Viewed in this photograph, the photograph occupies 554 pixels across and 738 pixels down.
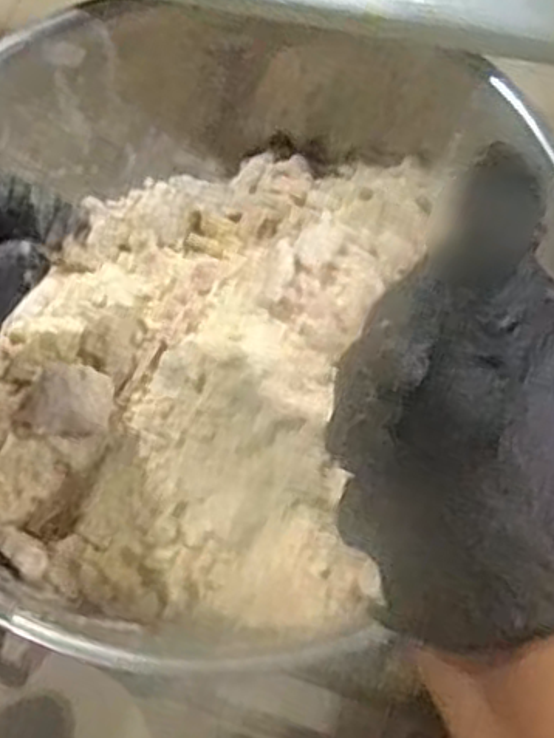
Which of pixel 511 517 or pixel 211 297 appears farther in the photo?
pixel 211 297

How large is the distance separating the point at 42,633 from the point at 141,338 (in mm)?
124

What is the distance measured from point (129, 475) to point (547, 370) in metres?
0.207

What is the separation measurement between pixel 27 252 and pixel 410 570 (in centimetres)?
17.8

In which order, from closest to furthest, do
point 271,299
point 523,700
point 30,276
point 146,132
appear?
point 523,700
point 30,276
point 271,299
point 146,132

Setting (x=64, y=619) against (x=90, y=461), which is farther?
(x=90, y=461)

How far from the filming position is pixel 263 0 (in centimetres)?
45.3

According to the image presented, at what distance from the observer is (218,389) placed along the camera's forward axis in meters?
0.408

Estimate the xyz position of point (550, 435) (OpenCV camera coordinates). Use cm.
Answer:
(7.1, 1.7, 26.5)

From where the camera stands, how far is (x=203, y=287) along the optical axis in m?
0.442

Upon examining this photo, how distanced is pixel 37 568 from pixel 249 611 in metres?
0.086

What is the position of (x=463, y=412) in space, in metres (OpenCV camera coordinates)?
(0.049, 0.011, 0.266)

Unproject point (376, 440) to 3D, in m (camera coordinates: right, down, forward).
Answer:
(0.028, 0.020, 0.288)

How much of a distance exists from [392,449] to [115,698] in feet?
3.211

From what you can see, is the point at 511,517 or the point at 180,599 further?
the point at 180,599

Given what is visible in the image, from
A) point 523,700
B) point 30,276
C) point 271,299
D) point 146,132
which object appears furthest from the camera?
point 146,132

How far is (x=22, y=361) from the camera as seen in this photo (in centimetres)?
44.0

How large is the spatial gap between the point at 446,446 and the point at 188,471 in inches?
6.76

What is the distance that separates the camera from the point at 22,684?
118.7 cm

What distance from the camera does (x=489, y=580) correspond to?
254 millimetres

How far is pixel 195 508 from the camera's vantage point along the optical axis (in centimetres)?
42.1

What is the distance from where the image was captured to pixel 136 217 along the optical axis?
0.526m

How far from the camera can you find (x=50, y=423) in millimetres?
420
